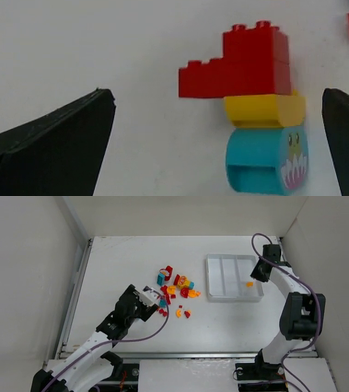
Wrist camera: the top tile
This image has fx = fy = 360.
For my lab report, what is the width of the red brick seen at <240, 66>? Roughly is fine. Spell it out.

forty millimetres

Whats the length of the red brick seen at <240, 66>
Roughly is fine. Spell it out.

sixty-two millimetres

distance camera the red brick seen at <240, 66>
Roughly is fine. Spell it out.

two hundred seven millimetres

